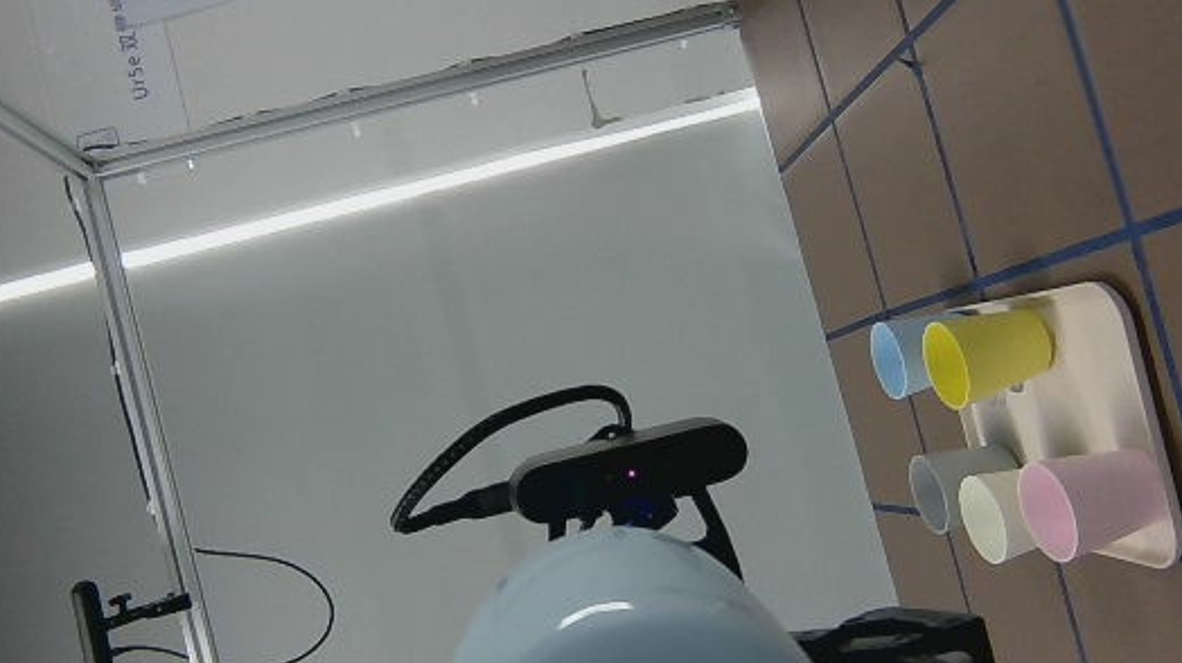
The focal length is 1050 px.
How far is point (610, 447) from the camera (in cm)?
38.6
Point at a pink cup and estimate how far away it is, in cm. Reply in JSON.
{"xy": [1086, 501], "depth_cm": 74.9}
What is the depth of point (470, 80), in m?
1.481
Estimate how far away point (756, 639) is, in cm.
14.7
